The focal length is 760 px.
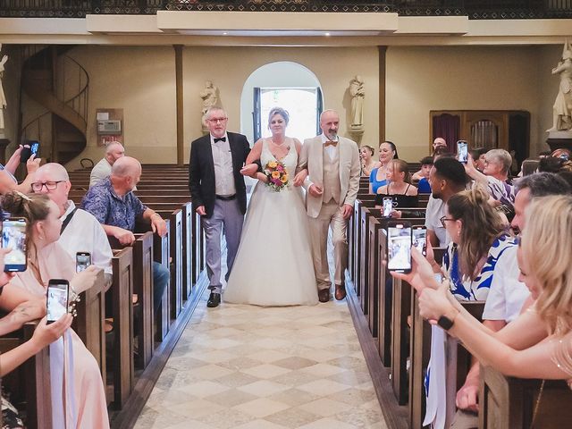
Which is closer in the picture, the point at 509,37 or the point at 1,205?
the point at 1,205

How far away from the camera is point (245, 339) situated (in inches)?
231

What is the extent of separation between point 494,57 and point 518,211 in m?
13.7

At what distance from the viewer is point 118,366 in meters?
4.26

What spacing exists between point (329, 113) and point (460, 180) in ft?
8.55

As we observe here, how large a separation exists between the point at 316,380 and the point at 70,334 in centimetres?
225

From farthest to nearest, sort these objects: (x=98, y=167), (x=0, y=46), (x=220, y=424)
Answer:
(x=0, y=46) > (x=98, y=167) > (x=220, y=424)

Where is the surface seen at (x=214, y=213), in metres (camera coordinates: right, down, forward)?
(-0.64, -0.01, 6.90)

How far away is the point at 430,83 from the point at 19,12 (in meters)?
8.52

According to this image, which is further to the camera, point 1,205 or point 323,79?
point 323,79

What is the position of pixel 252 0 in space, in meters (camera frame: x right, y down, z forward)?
(-0.64, -4.10, 14.61)

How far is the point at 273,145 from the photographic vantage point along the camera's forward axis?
708 centimetres

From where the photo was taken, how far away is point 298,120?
65.3 ft

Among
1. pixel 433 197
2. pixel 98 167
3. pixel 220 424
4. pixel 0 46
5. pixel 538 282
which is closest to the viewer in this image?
pixel 538 282

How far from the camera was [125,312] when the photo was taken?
175 inches

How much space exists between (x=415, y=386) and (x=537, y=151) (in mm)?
13854

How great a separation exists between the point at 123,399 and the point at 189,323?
203cm

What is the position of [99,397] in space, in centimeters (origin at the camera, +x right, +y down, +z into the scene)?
(-78, 77, 320)

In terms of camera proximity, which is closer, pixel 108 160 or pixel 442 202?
pixel 442 202

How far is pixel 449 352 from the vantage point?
3094 millimetres

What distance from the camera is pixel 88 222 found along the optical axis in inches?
167

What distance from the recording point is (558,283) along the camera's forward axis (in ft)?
6.59

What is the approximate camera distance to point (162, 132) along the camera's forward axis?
1656 cm
